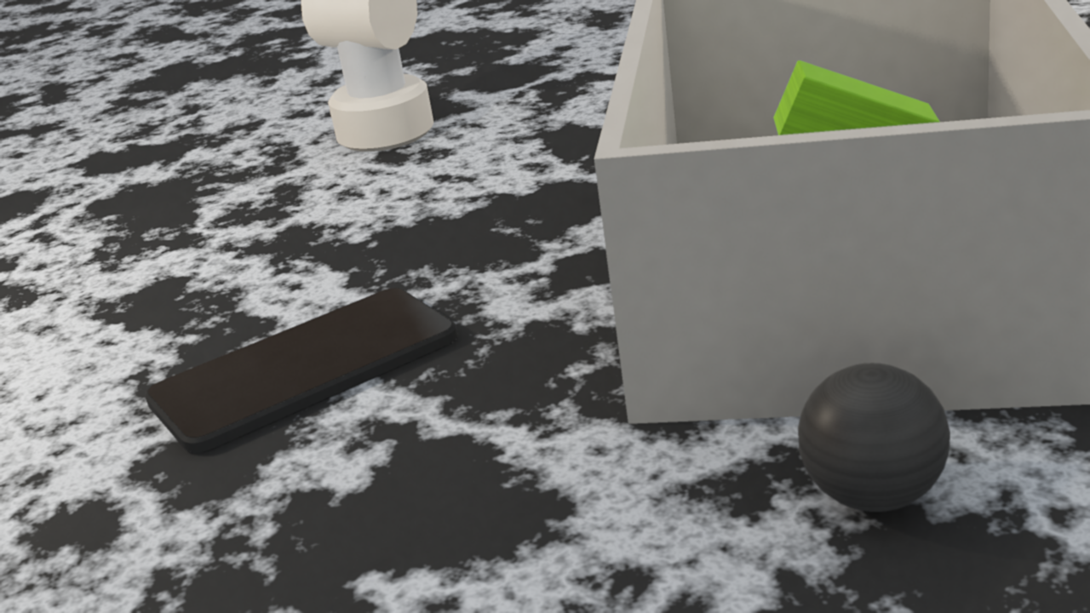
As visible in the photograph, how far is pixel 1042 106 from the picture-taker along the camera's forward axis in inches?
23.55

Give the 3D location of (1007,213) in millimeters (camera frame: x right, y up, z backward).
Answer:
(171, 34, -474)

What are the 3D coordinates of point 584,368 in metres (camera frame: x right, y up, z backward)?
(0.018, -0.028, -0.586)

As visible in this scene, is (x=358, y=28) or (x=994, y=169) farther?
(x=358, y=28)

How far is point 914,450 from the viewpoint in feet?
1.433

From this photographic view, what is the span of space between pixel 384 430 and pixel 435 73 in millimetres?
524

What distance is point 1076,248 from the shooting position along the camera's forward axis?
1.564ft

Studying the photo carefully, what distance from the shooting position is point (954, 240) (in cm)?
48.2

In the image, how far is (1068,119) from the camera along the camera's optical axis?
0.455 m

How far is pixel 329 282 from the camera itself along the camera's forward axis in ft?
2.318

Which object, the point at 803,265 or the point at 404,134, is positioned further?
the point at 404,134

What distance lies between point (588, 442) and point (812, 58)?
328mm

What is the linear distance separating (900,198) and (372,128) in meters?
0.475

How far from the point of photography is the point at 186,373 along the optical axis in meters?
0.618

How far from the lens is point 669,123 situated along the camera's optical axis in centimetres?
74.0

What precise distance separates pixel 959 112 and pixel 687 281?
0.329m

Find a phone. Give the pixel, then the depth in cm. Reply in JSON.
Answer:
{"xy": [297, 369], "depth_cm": 60.6}

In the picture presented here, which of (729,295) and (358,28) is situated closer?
(729,295)
